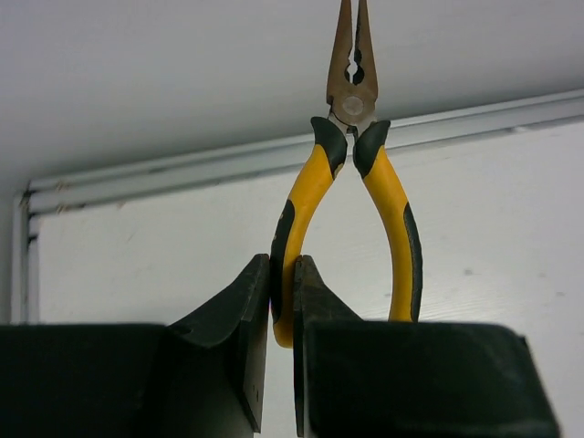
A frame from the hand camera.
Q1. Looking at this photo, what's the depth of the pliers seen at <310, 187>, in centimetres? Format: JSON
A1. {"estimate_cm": 13.3}

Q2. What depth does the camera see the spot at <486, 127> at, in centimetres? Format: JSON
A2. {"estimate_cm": 46.3}

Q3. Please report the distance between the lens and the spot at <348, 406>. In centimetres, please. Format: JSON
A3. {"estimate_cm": 3.0}

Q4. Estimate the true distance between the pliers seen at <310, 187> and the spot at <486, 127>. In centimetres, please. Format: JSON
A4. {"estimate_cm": 42.6}

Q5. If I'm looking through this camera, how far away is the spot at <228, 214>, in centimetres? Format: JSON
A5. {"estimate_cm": 40.8}

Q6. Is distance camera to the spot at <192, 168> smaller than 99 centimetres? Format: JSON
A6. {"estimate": true}

